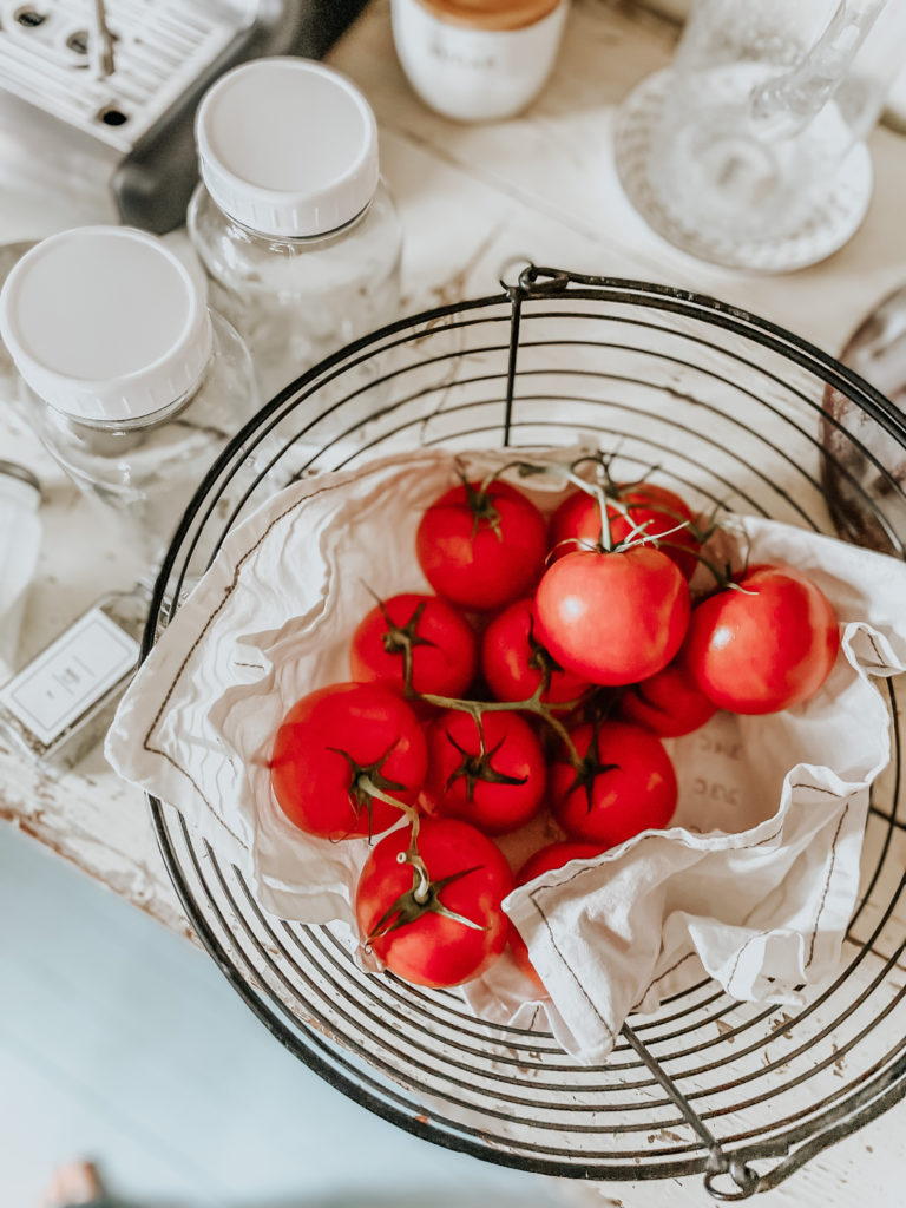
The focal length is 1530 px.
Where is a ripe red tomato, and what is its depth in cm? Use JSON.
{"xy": [458, 895], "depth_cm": 57.5}
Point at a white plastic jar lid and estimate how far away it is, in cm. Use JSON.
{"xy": [288, 148], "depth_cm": 60.9}
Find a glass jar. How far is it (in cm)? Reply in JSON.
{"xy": [294, 215], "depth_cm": 59.1}
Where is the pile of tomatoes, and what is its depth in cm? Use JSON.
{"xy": [532, 702], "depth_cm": 58.3}
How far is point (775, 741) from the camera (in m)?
0.64
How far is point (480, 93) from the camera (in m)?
0.75
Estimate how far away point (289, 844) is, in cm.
59.7
